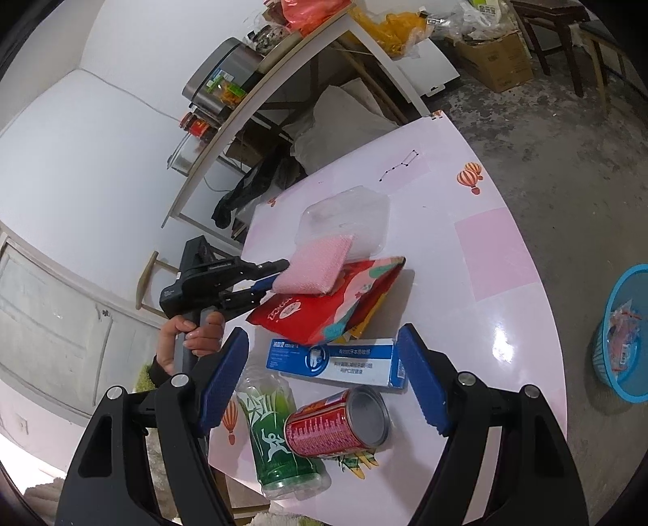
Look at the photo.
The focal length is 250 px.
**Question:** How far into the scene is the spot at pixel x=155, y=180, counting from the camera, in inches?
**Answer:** Roughly 59.7 inches.

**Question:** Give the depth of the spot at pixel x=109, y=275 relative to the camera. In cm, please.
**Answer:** Roughly 112.4 centimeters.

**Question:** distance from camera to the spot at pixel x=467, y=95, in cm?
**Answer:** Roughly 91.3 centimeters.

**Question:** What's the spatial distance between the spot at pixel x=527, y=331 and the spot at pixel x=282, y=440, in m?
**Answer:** Roughly 0.272 meters.

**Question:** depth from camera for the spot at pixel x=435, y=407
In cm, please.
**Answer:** Roughly 6.4 centimeters.

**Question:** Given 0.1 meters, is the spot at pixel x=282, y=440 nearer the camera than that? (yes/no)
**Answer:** No.

